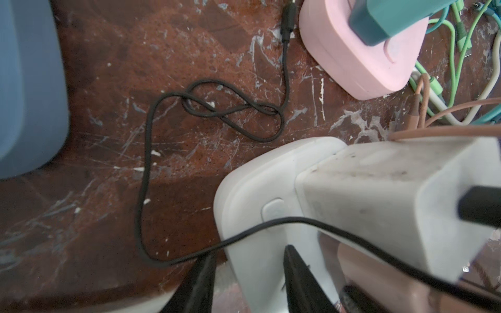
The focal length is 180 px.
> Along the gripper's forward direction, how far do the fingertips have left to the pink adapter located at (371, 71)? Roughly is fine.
7 cm
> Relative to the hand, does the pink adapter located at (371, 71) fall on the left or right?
right
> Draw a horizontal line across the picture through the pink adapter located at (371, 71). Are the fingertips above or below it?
below
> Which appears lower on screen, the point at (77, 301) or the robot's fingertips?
the point at (77, 301)
